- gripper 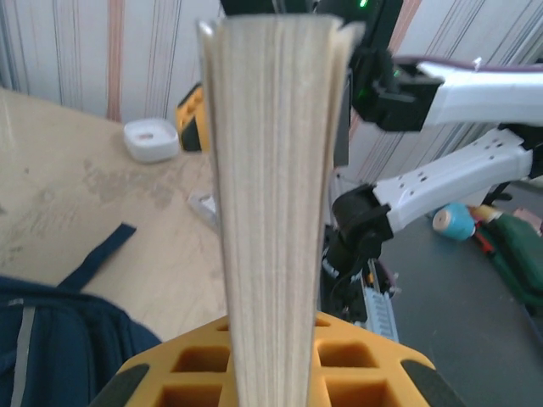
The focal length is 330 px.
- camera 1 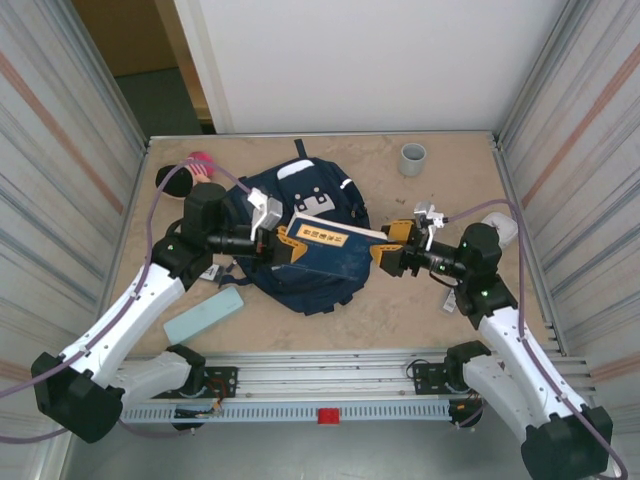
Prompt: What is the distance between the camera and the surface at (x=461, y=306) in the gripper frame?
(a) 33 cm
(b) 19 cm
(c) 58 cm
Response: (c)

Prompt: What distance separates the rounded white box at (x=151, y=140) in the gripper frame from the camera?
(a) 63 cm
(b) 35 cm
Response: (a)

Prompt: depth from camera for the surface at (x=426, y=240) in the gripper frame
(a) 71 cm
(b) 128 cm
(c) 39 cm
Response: (a)

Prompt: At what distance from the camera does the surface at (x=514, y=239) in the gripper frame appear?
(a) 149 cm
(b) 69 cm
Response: (b)

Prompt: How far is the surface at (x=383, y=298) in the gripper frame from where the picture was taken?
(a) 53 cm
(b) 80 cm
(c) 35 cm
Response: (a)

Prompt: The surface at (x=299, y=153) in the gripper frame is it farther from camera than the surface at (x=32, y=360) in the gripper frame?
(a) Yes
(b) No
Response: (b)

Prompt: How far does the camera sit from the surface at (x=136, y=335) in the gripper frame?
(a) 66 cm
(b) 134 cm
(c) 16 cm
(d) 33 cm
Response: (d)

